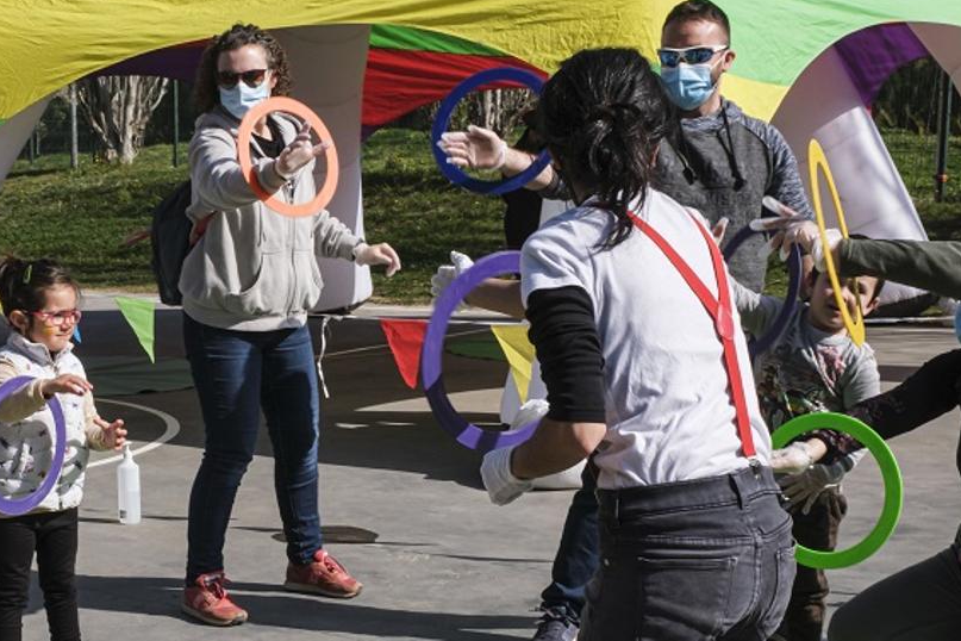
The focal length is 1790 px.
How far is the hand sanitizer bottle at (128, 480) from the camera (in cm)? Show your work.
Edges: (126, 444), (130, 525)
True span: about 33.7 cm
Span in pixels = sqrt((130 - 126)^2 + (525 - 444)^2) = 81 px
Depth = focal length * true span / span in pixels = 1790 * 33.7 / 81 = 744.7 cm
